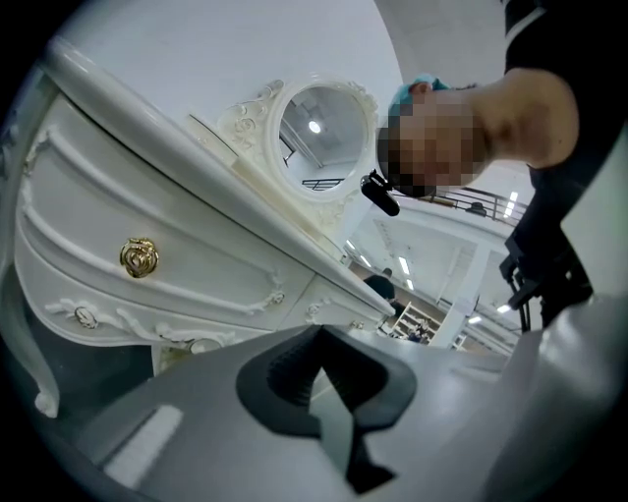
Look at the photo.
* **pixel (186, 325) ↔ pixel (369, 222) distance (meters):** 3.9
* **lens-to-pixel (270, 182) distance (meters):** 0.4
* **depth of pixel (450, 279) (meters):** 2.9
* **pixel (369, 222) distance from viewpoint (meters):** 3.7
